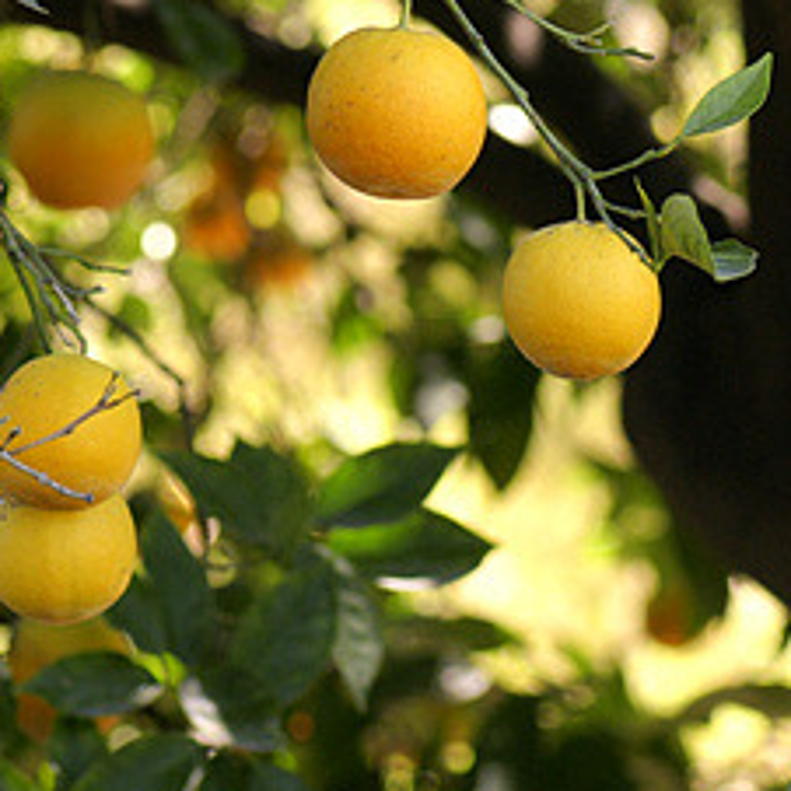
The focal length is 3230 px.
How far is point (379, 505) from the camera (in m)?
1.733
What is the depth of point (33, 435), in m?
1.228
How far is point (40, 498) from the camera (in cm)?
123.7
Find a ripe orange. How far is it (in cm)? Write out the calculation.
Pixel: (397, 113)
Endpoints: (313, 78), (481, 145)
Apparent size = sqrt((481 - 313)^2 + (145 - 78)^2) = 181 px
Real size: about 6.7 cm
Depth = focal length * real size / apparent size = 3230 * 6.7 / 181 = 119.6 cm
